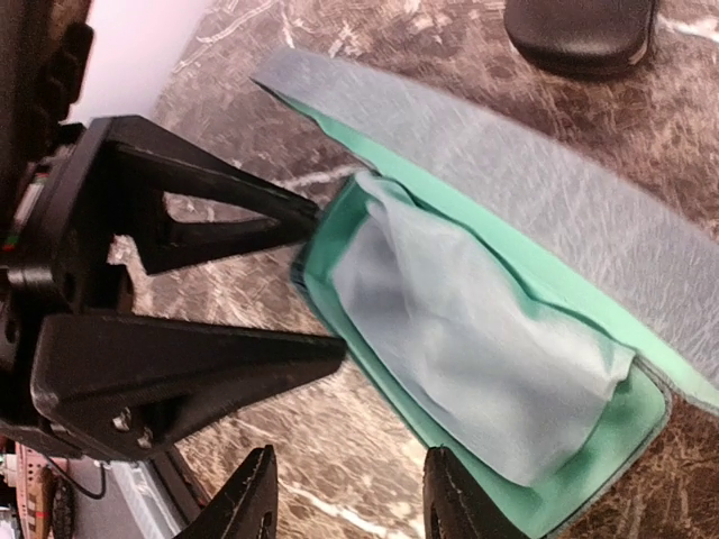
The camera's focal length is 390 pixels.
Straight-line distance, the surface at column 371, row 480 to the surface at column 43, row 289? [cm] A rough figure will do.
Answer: The distance of the surface at column 371, row 480 from the surface at column 43, row 289 is about 14 centimetres.
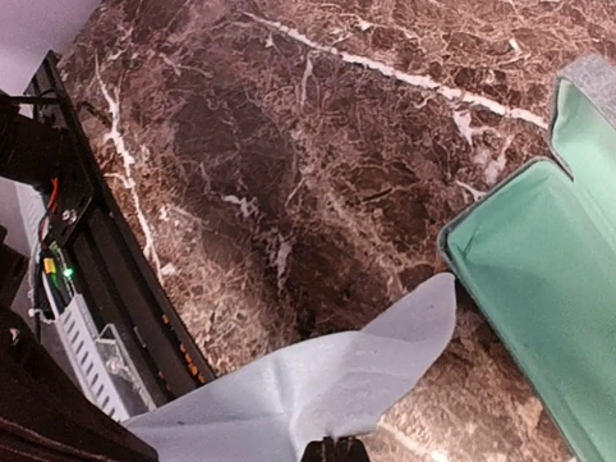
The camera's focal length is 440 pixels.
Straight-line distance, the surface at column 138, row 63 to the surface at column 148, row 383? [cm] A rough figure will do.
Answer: The distance of the surface at column 138, row 63 from the surface at column 148, row 383 is about 28 centimetres.
